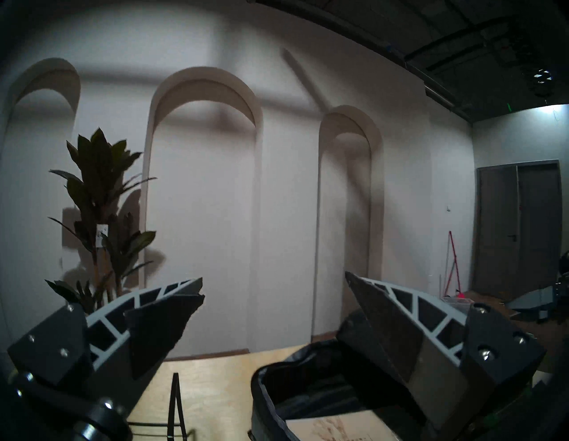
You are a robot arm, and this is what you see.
Input: Which one's further back, the book near [339, 427] or the point at [326, 237]?
Output: point at [326, 237]
Input: Between the point at [333, 172] and the point at [294, 192], what's closest to the camera?
Output: point at [294, 192]
Input: Let me know how far beyond the point at [173, 30] the point at [435, 68] sits along the viewing direction. (in cm)
Output: 178
Input: What distance separates the point at [480, 159] from the camera? (in cm)
Output: 325
Input: what depth is the point at [237, 382] at
(in cm)
Output: 42
Input: how far between the point at [294, 192] and the book near [339, 427]
(in cm)
Output: 152
